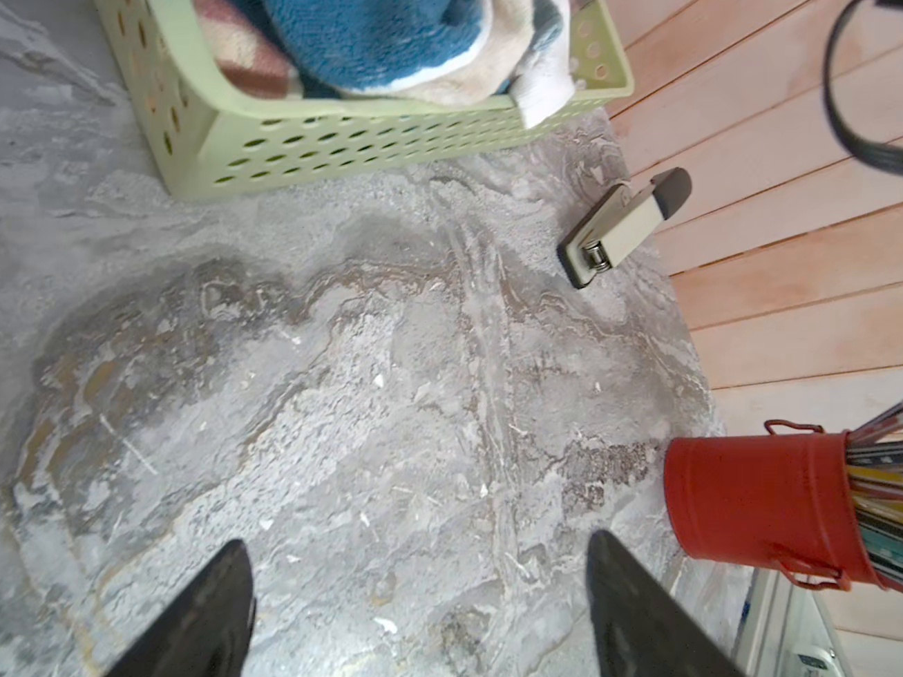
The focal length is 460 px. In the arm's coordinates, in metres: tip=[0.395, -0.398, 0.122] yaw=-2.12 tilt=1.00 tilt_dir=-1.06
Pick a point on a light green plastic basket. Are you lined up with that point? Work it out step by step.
Light green plastic basket: at (231, 145)
Going straight down, the gripper lands at: (237, 526)
Error right in the picture ≈ -0.035 m
Error up in the picture ≈ 0.110 m
Picture right, in the arm's axes = (cos(yaw), sin(yaw)) = (cos(-2.12), sin(-2.12)) = (-0.522, -0.853)
Picture up, in the arm's axes = (-sin(yaw), cos(yaw)) = (0.853, -0.522)
Move = error right × picture right + error up × picture up = -0.035 × (-0.522, -0.853) + 0.110 × (0.853, -0.522) = (0.112, -0.028) m
Target = tip + move = (0.395, -0.398) + (0.112, -0.028) = (0.507, -0.426) m
Distance to move = √(0.112² + (-0.028)²) = 0.115 m
Lined up (within 0.02 m)? 0.115 ≥ 0.02, so no
